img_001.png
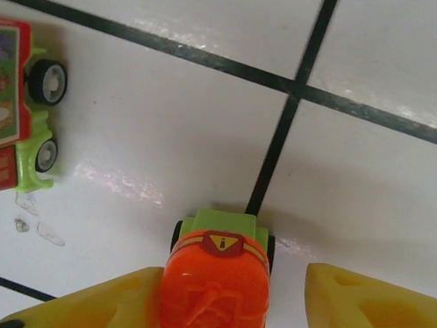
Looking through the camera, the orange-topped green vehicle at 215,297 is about 8 cm away.
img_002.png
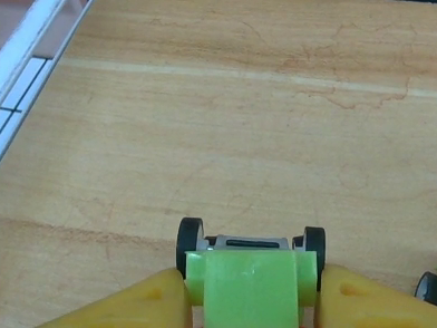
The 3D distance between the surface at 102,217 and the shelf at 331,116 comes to 9 cm.
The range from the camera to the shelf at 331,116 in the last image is 16 cm.
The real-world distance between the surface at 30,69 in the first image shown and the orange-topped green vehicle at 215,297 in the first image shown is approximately 8 cm.
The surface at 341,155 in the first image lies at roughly 10 cm from the camera.
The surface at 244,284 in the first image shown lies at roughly 8 cm from the camera.
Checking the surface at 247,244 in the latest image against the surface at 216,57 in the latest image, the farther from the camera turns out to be the surface at 216,57 in the latest image.
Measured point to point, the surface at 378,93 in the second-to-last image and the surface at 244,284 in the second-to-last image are 6 cm apart.
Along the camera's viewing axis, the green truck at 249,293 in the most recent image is 8 cm out.
